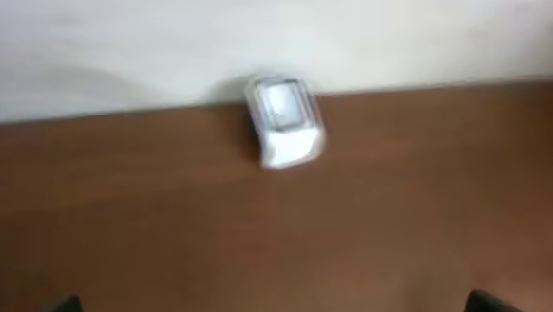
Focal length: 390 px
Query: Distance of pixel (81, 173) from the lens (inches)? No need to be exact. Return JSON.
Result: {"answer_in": 22}
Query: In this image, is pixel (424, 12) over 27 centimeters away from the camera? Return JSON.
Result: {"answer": true}
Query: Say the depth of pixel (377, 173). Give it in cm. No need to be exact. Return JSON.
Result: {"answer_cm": 66}
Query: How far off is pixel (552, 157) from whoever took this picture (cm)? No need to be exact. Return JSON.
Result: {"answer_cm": 78}
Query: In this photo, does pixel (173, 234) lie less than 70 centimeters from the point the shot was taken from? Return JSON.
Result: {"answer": true}
